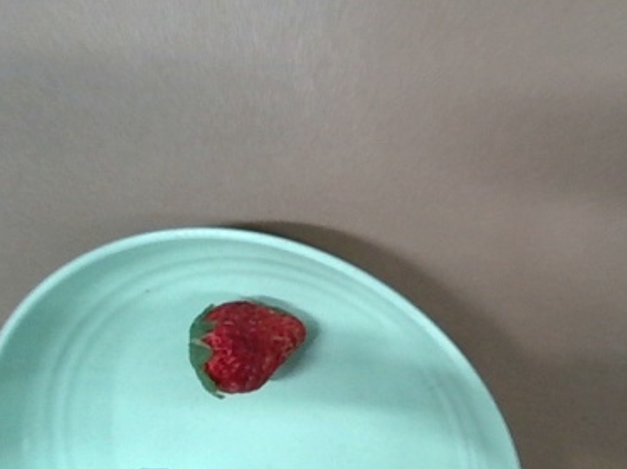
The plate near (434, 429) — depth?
Approximately 8.8 inches
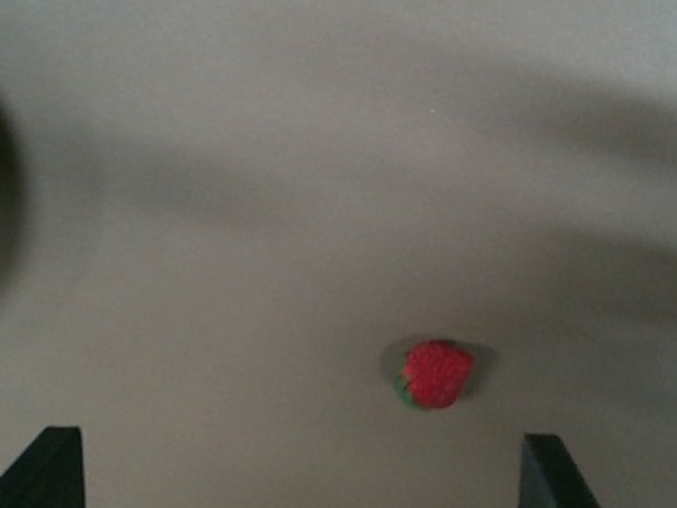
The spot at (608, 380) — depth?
Approximately 14.2 inches
